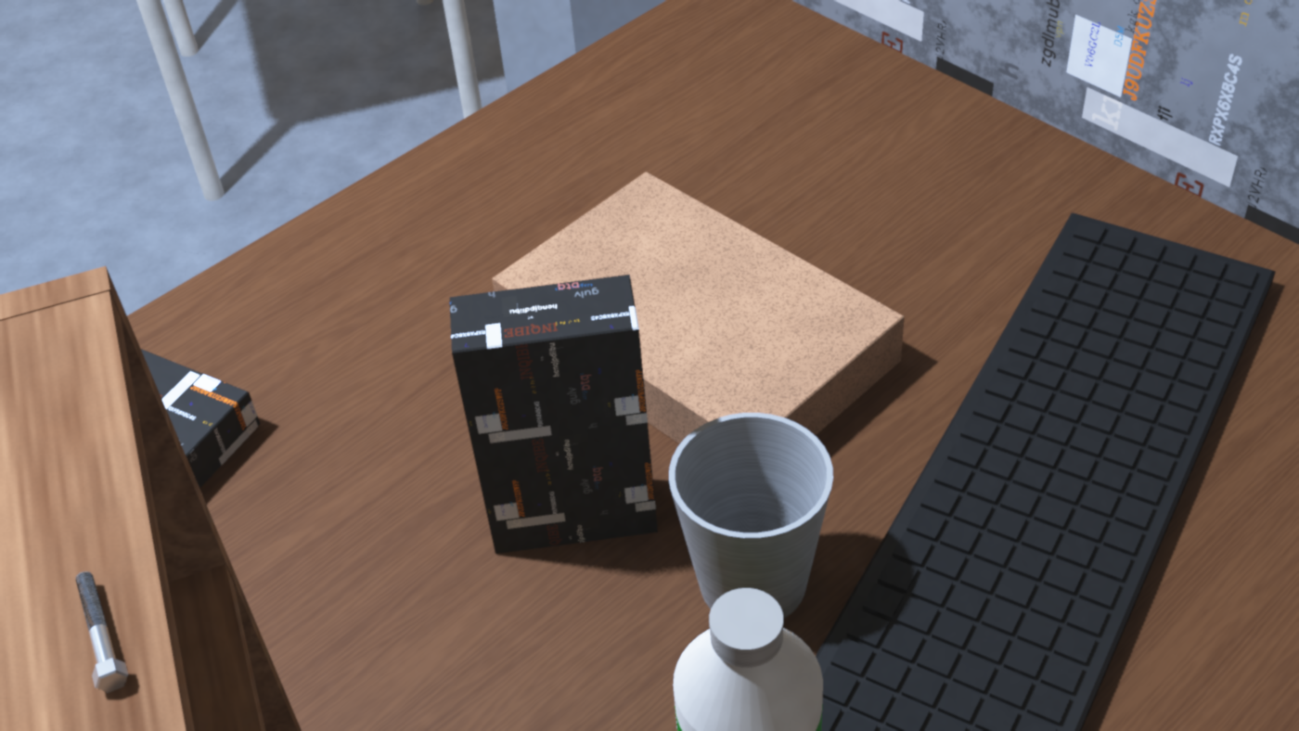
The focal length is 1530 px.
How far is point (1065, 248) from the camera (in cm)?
96.8
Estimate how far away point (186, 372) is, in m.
0.919
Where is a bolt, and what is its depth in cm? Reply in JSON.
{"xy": [107, 662], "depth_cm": 41.0}
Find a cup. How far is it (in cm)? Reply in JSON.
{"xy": [752, 495], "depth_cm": 81.7}
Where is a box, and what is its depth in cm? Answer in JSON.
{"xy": [556, 411], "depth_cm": 77.1}
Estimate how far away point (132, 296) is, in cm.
201.8
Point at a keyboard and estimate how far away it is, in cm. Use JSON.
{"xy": [1046, 493], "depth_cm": 83.3}
